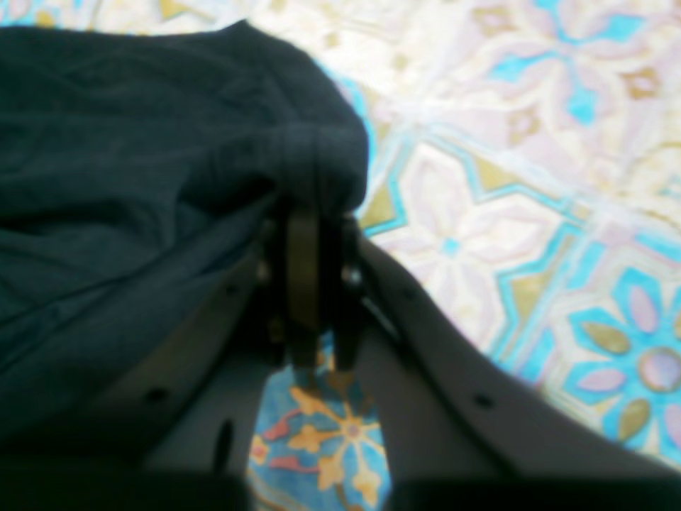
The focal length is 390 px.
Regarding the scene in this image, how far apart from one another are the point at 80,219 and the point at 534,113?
0.205 meters

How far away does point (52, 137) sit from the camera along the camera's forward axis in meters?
0.177

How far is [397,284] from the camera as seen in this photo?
0.087m

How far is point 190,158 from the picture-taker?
0.549ft

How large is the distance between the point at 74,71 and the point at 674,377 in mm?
289

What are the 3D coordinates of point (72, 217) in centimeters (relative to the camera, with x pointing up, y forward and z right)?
(1.8, 17.5, -12.6)

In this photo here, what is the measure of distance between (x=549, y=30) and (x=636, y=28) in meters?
0.031

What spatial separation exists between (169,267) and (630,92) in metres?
0.201

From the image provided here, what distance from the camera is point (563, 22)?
0.162 metres

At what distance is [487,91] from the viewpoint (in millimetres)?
166

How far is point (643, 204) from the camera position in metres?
0.156

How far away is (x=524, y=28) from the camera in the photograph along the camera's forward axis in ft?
0.538

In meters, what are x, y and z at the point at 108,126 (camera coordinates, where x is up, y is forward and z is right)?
(0.060, 0.174, -0.108)

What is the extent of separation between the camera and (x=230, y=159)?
16.1cm

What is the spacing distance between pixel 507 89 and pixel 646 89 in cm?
5.0

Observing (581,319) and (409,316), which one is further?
(581,319)

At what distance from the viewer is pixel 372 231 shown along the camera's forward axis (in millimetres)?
172

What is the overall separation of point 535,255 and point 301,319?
11.0 centimetres

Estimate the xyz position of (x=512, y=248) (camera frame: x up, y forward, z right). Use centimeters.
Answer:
(0.3, 16.3, 7.0)

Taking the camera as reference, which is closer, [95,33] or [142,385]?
[142,385]
